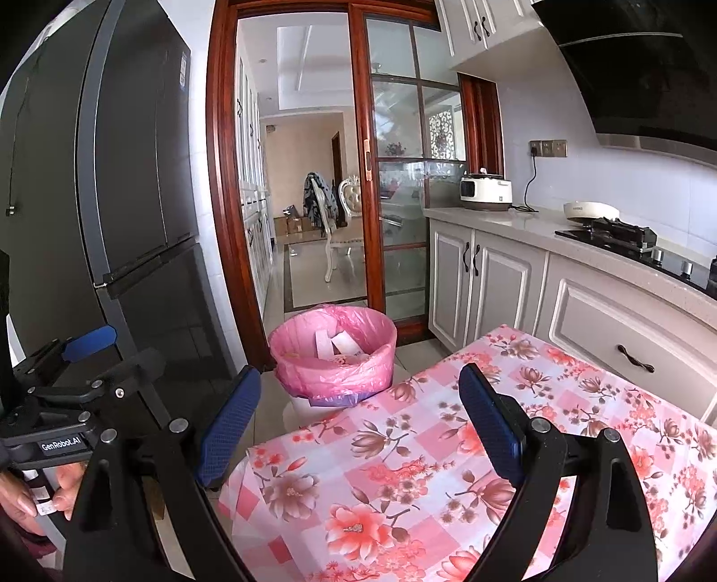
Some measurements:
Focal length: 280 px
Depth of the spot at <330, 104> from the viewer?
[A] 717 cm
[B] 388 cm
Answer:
[B] 388 cm
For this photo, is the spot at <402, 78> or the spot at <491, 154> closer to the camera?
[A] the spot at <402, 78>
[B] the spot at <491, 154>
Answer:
[A] the spot at <402, 78>
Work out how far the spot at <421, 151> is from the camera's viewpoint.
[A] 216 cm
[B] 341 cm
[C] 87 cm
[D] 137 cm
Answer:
[D] 137 cm
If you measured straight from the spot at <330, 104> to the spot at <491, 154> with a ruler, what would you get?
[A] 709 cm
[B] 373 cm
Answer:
[B] 373 cm
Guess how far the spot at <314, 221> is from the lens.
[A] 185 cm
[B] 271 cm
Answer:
[B] 271 cm
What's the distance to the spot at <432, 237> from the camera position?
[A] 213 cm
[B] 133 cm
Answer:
[B] 133 cm
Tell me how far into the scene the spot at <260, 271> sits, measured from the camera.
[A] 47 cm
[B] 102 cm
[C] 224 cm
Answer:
[C] 224 cm
